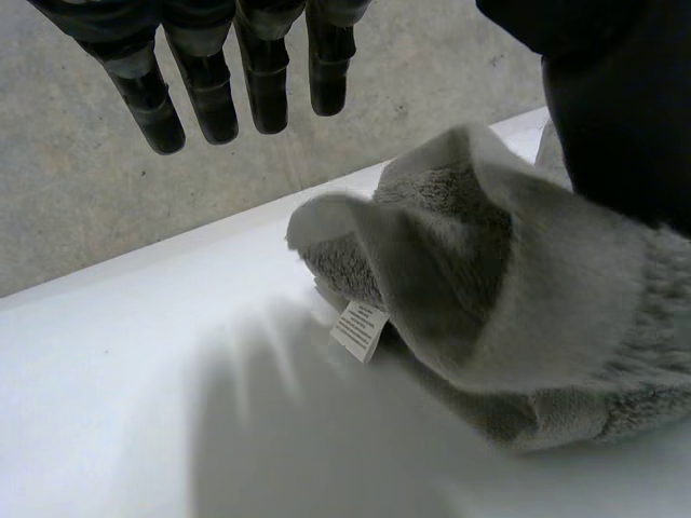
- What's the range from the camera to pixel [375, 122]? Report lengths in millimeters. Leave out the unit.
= 708
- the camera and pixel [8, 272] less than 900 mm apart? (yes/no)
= Yes
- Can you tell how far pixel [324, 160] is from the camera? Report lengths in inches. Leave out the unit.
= 27.3
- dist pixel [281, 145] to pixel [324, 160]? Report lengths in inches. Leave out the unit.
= 2.9
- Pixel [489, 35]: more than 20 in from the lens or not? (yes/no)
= Yes
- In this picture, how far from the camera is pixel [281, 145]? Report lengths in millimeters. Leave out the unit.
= 664
